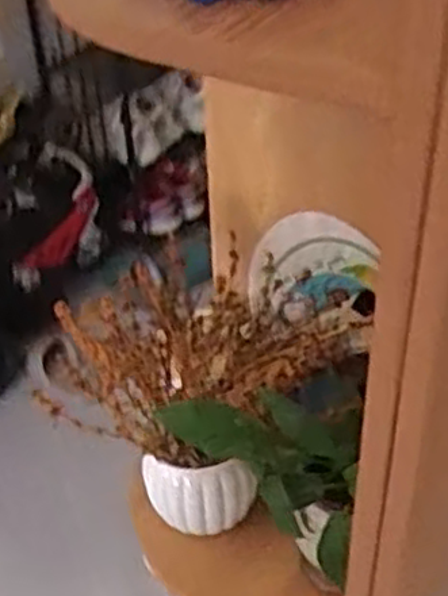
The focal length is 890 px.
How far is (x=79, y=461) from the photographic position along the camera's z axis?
71.08 inches

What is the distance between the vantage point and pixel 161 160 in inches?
88.52

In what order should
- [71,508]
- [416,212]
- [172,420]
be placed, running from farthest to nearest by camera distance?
[71,508] → [172,420] → [416,212]

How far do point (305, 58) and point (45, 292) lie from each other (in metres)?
1.663

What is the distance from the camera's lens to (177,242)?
2.330 meters

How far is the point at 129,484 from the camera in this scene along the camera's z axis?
67.96 inches

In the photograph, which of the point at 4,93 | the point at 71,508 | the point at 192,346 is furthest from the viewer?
the point at 4,93

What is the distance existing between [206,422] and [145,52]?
0.308 m

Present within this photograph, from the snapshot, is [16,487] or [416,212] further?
[16,487]

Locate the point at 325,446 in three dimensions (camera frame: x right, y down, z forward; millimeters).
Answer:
(78, 115, 683)

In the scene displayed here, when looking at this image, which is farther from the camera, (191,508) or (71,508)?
(71,508)

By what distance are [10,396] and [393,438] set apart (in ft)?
4.747

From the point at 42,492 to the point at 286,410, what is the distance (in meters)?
1.238

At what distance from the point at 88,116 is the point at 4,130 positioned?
12.69 inches

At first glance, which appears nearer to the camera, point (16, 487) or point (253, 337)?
point (253, 337)

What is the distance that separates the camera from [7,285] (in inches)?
79.39

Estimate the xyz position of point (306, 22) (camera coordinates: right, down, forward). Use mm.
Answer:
(39, -133, 462)

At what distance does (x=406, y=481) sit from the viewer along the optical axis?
1.793ft

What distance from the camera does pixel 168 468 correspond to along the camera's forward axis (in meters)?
0.797

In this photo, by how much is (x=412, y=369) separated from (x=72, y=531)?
4.595ft

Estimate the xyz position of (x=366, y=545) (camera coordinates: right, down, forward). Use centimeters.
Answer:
(9.4, 16.3, 57.8)

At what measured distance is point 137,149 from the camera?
222.2 cm

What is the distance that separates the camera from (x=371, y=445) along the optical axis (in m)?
0.544
